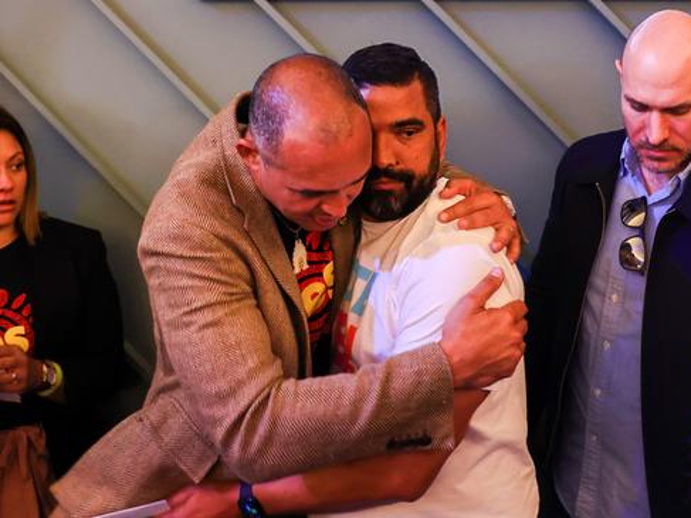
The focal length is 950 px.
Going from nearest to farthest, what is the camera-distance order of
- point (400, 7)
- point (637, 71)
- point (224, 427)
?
point (224, 427) → point (637, 71) → point (400, 7)

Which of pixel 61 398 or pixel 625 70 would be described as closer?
pixel 625 70

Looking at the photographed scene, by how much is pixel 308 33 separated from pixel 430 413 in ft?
4.27

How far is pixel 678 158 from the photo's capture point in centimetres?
206

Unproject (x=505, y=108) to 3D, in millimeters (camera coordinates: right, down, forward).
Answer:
(429, -403, 2563)

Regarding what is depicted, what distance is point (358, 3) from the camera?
2.52m

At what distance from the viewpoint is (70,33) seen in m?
2.67

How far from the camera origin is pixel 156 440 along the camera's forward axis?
6.04 ft

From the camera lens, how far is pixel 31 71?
269 centimetres

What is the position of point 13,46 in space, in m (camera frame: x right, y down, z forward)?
(-0.94, -0.60, 2.68)

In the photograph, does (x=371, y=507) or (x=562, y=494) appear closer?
(x=371, y=507)

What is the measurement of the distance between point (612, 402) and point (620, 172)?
1.75ft

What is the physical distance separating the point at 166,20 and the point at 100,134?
1.22 feet

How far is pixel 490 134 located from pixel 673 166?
62 centimetres

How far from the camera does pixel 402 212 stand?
1868 mm

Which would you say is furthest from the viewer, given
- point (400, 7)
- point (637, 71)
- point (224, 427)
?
point (400, 7)

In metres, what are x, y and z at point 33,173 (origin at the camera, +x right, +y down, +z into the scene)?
(-0.85, -0.23, 2.58)

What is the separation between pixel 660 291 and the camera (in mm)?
2051

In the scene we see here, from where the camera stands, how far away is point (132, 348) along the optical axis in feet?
9.31

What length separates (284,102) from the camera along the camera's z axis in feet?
5.44

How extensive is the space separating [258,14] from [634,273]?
1.21m

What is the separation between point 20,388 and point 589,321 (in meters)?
1.41

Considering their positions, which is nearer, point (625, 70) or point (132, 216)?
point (625, 70)
